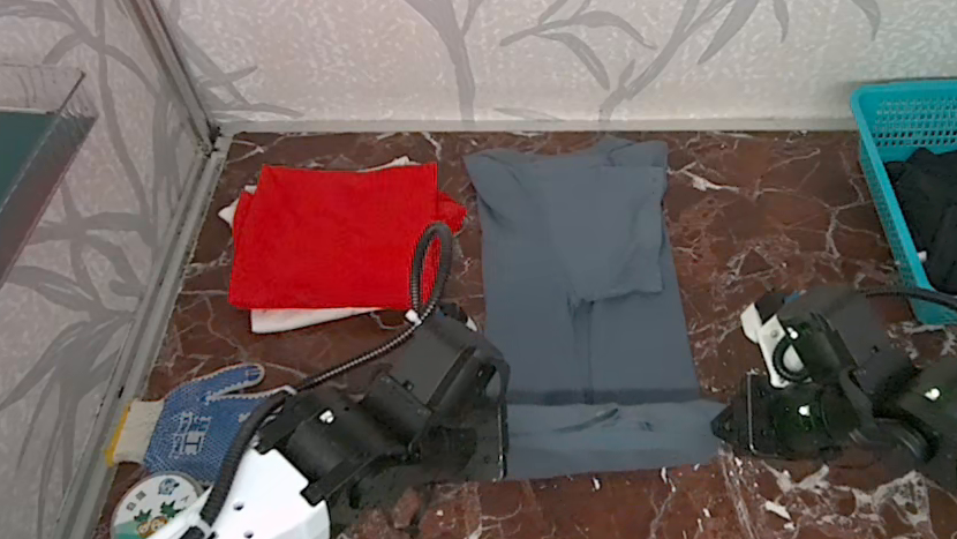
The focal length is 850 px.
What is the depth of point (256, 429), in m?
0.533
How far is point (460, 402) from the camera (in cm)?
60.4
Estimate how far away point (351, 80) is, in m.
1.226
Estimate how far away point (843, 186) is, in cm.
118.5
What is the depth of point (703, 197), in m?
1.164
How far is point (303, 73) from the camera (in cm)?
121.8
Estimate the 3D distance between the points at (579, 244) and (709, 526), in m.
0.376
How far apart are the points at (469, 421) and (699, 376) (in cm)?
36.7
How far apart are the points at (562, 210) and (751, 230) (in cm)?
25.4
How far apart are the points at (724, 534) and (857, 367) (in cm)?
33.8
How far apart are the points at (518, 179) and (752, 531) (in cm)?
53.8
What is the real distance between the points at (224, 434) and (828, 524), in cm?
65.6
